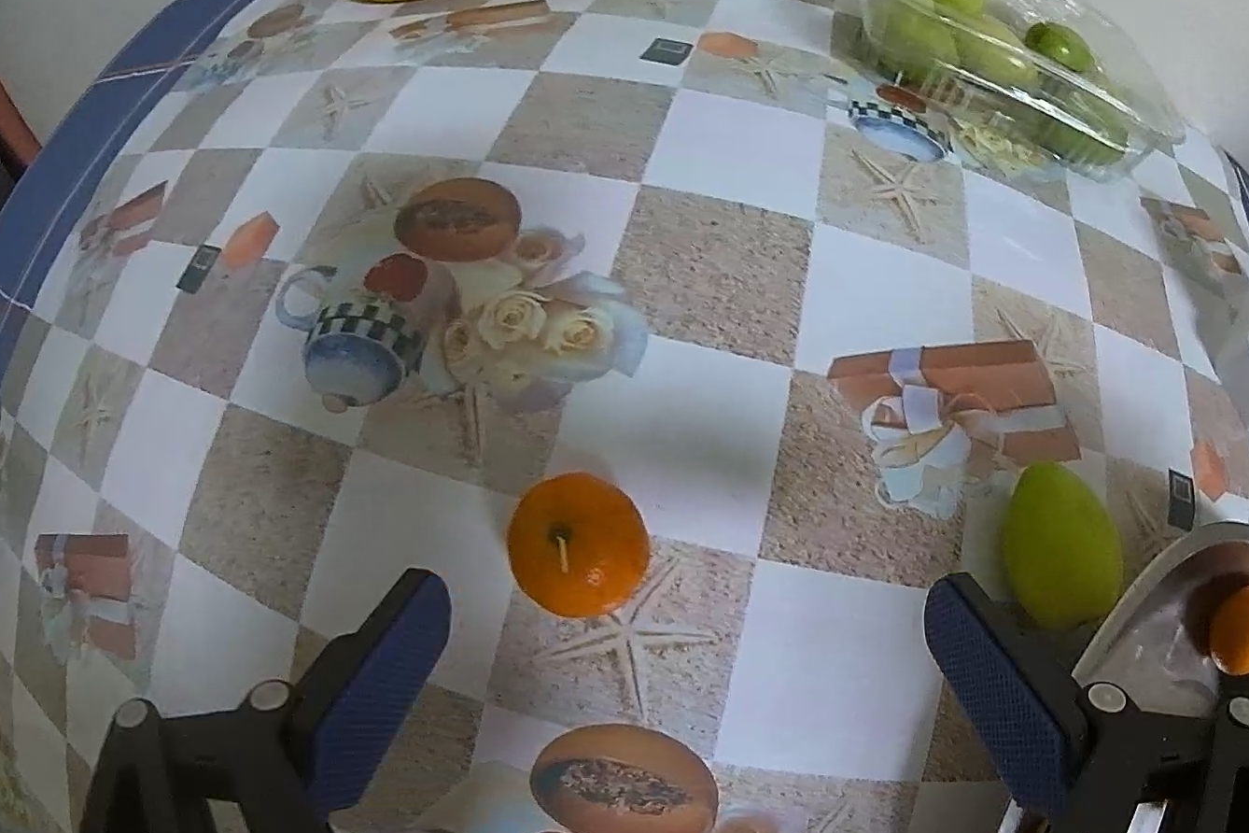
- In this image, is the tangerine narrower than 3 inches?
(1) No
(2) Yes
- (2)
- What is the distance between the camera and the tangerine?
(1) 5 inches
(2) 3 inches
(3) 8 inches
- (1)
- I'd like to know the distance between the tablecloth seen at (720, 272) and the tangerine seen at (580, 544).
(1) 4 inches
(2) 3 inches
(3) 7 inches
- (1)
